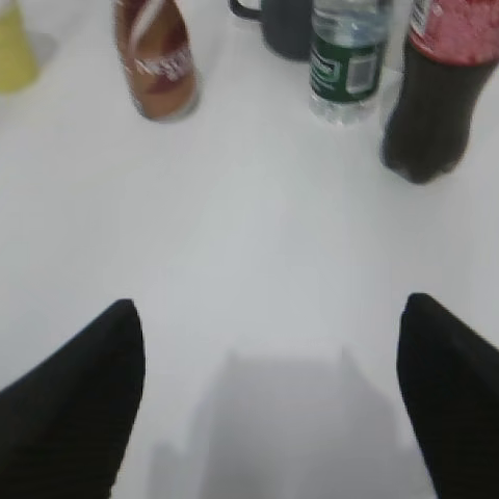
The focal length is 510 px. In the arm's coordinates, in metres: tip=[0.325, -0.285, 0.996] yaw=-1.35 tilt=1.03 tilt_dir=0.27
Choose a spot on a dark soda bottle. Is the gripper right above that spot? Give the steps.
Dark soda bottle: pixel (449, 87)
Going straight down, the gripper lands at: (294, 465)
Offset right in the image ≈ 0.097 m
Offset up in the image ≈ 0.183 m
Image right, in the arm's axes = (cos(yaw), sin(yaw)) = (cos(-1.35), sin(-1.35)) = (0.219, -0.976)
Image up, in the arm's axes = (-sin(yaw), cos(yaw)) = (0.976, 0.219)
Move = offset right * image right + offset up * image up = 0.097 * (0.219, -0.976) + 0.183 * (0.976, 0.219) = (0.200, -0.055) m
Goal = tip + move = (0.325, -0.285) + (0.200, -0.055) = (0.525, -0.340) m
Distance to move = sqrt(0.200^2 + (-0.055)^2) = 0.207 m
Lined up (within 0.02 m)? 0.207 >= 0.02, so no
